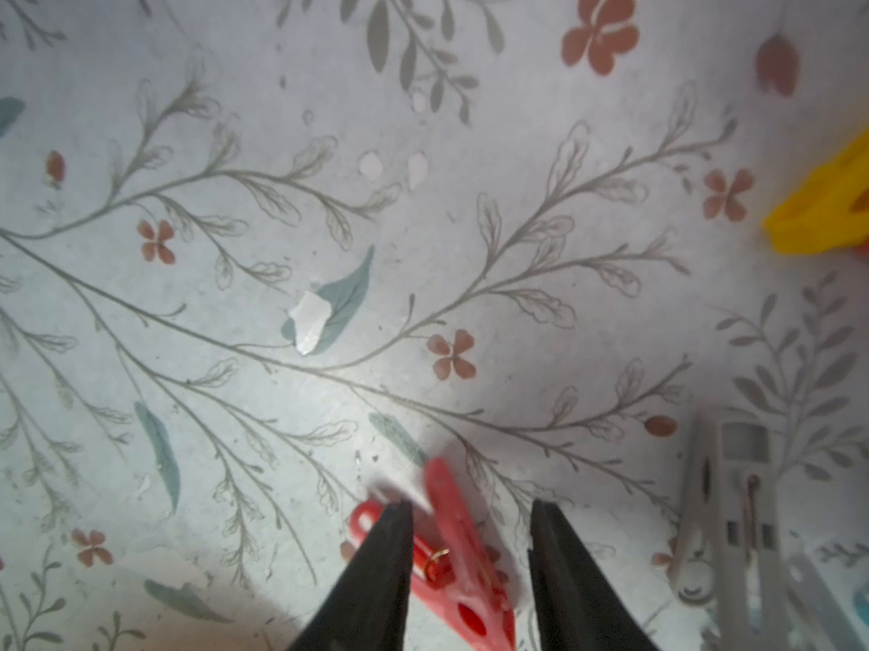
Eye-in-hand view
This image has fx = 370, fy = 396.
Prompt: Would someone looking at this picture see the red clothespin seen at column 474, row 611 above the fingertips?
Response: no

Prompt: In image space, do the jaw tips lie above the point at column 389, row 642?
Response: yes

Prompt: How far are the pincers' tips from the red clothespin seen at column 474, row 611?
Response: 33 millimeters

